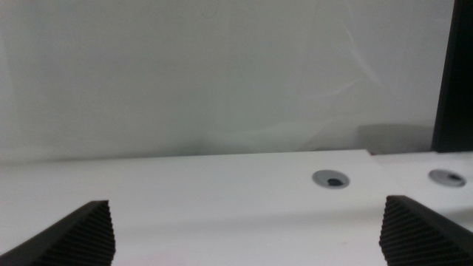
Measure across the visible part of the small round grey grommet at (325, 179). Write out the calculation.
Actual span ≈ 5.7 cm
Opposite edges: (312, 179), (348, 179)
Span in pixels = 348 − 312 = 36 px
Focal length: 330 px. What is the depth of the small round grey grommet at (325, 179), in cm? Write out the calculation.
Depth = focal length × actual span / span in pixels = 330 × 5.7 / 36 = 52.2 cm
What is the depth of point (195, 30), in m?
0.538
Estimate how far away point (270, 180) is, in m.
0.525
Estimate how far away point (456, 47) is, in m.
0.374
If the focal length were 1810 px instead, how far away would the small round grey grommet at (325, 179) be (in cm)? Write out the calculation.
Depth = focal length × actual span / span in pixels = 1810 × 5.7 / 36 = 286.6 cm
